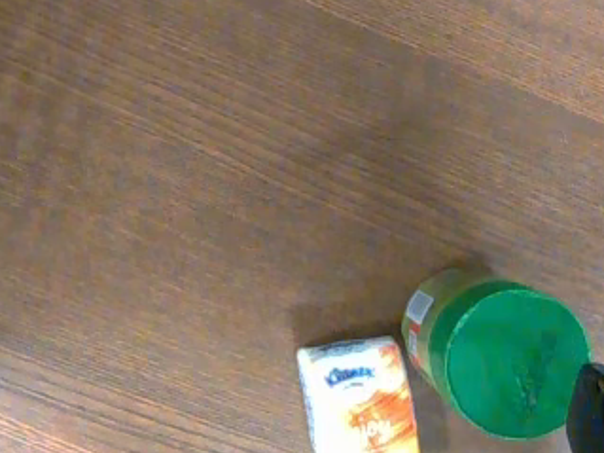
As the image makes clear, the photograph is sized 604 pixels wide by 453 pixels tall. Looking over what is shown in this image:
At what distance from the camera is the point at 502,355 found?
27.8 cm

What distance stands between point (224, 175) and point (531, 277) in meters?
0.186

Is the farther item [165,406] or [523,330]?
[165,406]

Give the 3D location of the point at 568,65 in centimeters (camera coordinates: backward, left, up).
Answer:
(-36.1, -15.6, 9.4)

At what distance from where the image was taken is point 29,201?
341 mm

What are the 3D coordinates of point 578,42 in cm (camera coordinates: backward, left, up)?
(-36.1, -16.2, 10.8)

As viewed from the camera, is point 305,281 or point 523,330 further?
point 305,281

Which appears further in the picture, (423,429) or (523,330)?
(423,429)

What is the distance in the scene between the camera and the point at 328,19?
0.350m

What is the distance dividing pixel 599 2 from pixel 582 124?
0.239ft

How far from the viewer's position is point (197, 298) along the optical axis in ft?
1.147

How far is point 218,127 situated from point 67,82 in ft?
0.297

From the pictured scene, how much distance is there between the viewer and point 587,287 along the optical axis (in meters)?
0.366

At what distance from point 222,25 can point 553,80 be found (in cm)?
19.5

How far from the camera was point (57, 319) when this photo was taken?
34.4 centimetres

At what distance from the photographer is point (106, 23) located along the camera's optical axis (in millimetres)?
340

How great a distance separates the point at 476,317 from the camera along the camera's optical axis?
27.6cm

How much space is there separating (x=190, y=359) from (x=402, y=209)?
5.80 inches

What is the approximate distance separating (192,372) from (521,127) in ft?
0.772

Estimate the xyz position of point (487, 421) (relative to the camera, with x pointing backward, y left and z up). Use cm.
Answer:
(-27.8, -8.0, -8.5)

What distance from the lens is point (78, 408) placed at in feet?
1.137
